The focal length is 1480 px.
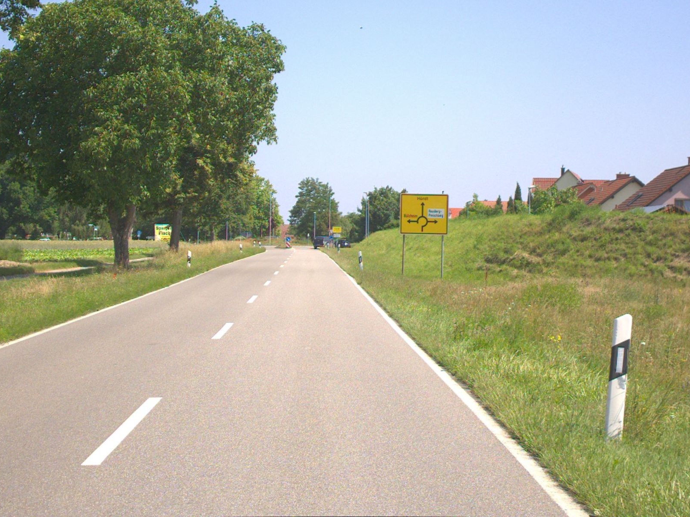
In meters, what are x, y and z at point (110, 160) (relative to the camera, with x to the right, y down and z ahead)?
(-8.62, -3.58, 54.19)

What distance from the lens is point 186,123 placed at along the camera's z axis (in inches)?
2132

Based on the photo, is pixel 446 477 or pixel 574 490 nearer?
pixel 574 490

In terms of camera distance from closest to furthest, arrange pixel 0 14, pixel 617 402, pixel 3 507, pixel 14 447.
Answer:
pixel 3 507 < pixel 14 447 < pixel 617 402 < pixel 0 14

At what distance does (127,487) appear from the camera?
28.9ft

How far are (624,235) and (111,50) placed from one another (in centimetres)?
2034

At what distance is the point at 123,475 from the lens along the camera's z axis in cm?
924

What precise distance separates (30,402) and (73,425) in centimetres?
199

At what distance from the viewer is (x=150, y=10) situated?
56.0 meters

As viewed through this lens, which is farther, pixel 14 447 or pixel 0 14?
pixel 0 14

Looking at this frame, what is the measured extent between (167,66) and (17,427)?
42773 millimetres

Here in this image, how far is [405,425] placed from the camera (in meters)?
12.0

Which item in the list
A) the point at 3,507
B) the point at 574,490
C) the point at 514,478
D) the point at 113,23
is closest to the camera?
the point at 3,507

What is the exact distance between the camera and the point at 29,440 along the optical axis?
429 inches

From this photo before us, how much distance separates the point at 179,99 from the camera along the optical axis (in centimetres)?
5384

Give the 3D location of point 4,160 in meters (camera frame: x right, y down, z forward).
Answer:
(-13.99, -4.03, 60.67)

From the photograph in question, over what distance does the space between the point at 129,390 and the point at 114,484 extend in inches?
215

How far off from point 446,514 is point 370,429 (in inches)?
140

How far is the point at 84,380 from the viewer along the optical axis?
50.7ft

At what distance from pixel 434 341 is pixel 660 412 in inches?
420

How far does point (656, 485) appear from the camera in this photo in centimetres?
822

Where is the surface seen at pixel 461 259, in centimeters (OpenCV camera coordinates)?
(501, 5, 6372)

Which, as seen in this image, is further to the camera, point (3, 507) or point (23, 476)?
point (23, 476)
